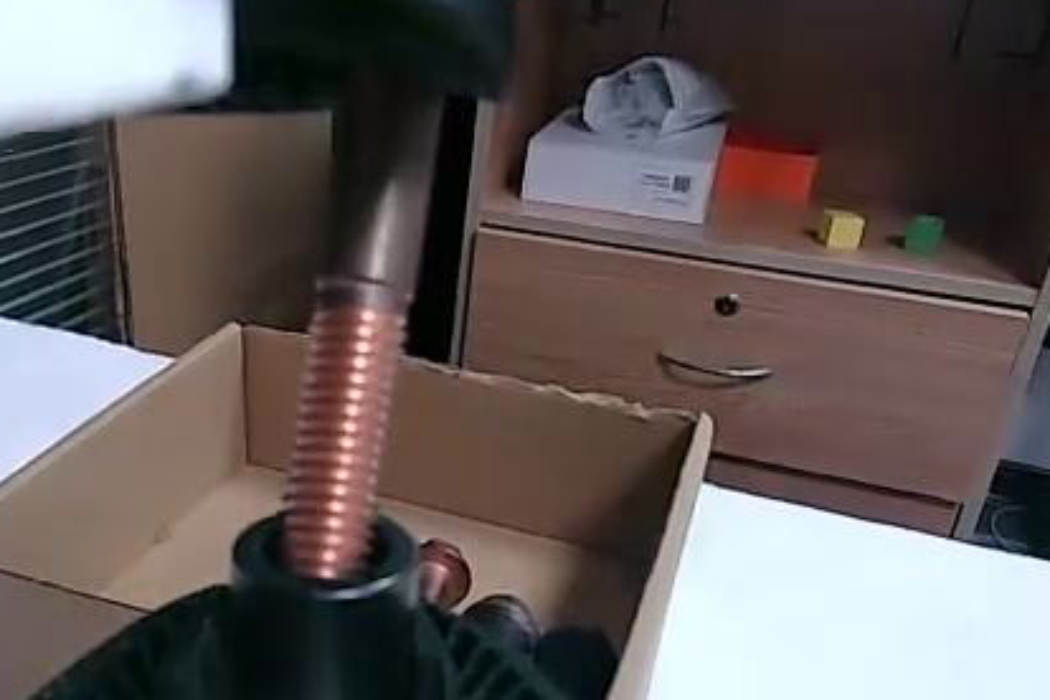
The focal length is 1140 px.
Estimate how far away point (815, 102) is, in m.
1.216
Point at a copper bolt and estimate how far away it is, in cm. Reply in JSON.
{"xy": [447, 576], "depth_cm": 30.8}
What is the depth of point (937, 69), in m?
1.155
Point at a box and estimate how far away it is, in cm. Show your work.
Pixel: (655, 178)
Edge pixels: (529, 150), (713, 173)
Apparent size = sqrt((713 - 529)^2 + (173 - 150)^2) = 185 px
True size: about 17.7 cm
Depth = focal length * true size / apparent size = 1140 * 17.7 / 185 = 109.1 cm
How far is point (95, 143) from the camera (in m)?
1.097
